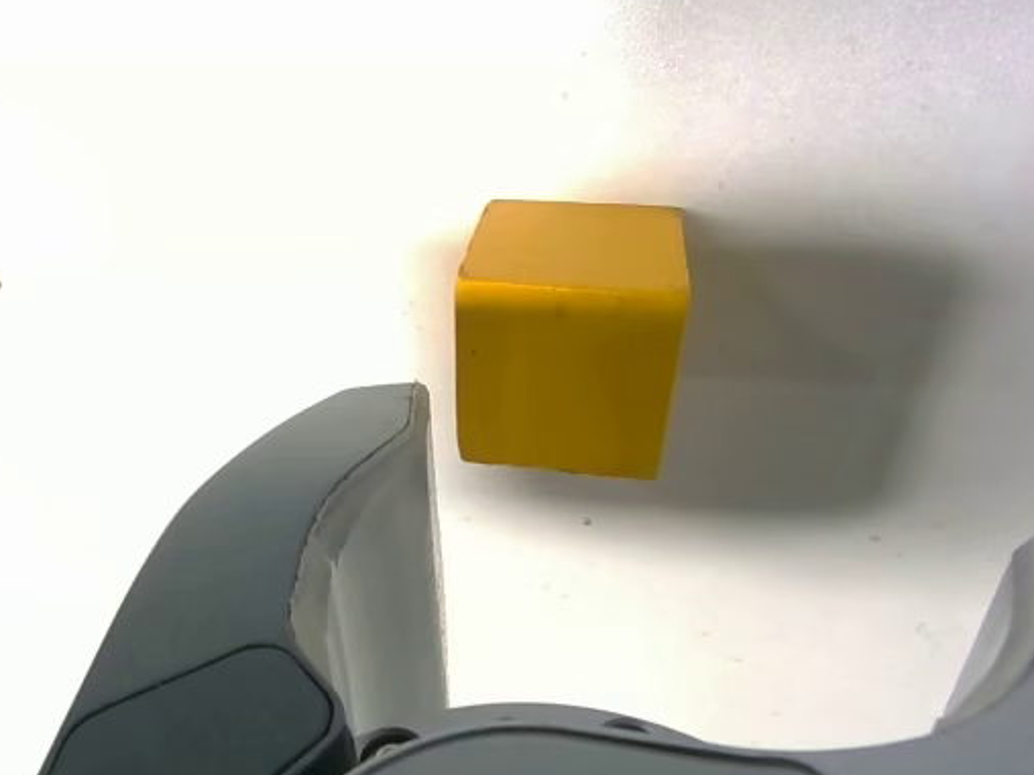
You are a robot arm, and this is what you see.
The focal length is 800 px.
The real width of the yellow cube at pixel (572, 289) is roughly 3.9 centimetres.
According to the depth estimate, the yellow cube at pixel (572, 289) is 13.8 centimetres from the camera.
